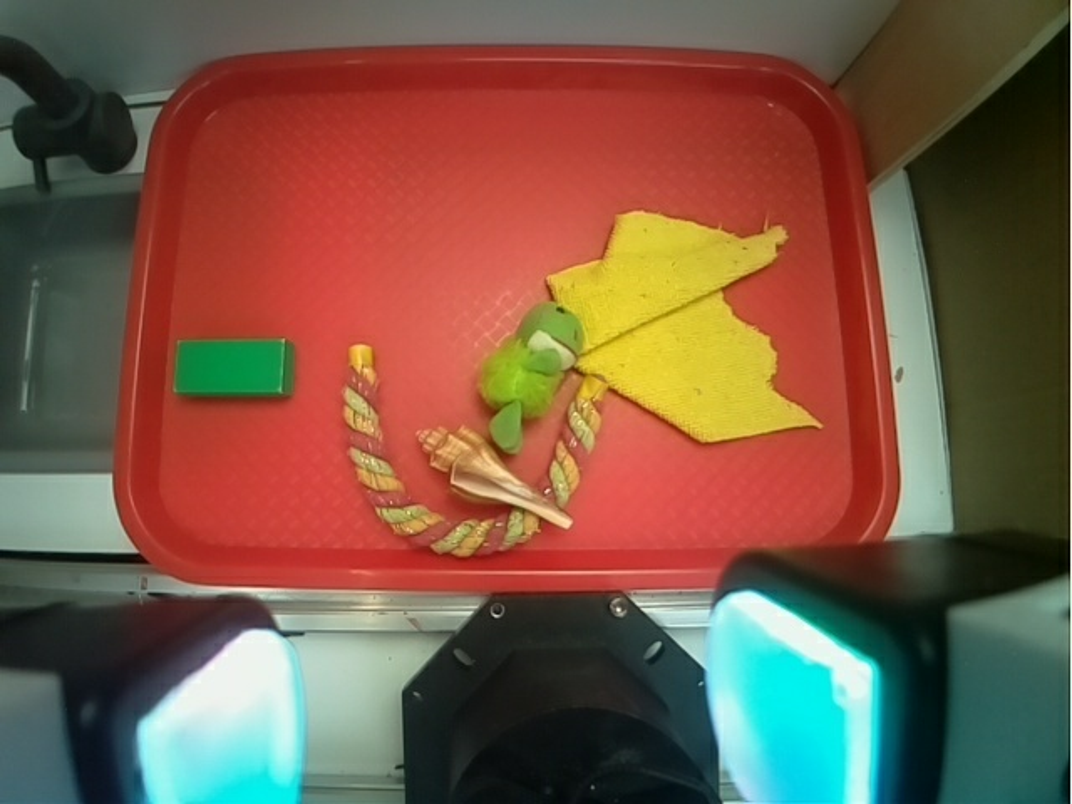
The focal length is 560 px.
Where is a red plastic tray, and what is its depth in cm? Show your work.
Position in the image: (505, 118)
Endpoints: (128, 319), (883, 319)
Size in the image = 883 - 128 = 755 px
Actual size: about 41.0 cm
Depth = focal length * actual size / size in the image = 560 * 41.0 / 755 = 30.4 cm
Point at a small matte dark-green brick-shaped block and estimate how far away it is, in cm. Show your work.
Position in the image: (237, 367)
Endpoints: (175, 368), (293, 368)
Size in the image = 293 - 175 = 118 px
Actual size: about 6.4 cm
Depth = focal length * actual size / size in the image = 560 * 6.4 / 118 = 30.4 cm
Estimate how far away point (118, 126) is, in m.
0.30
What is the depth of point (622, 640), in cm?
26.2
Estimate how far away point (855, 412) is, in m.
0.29
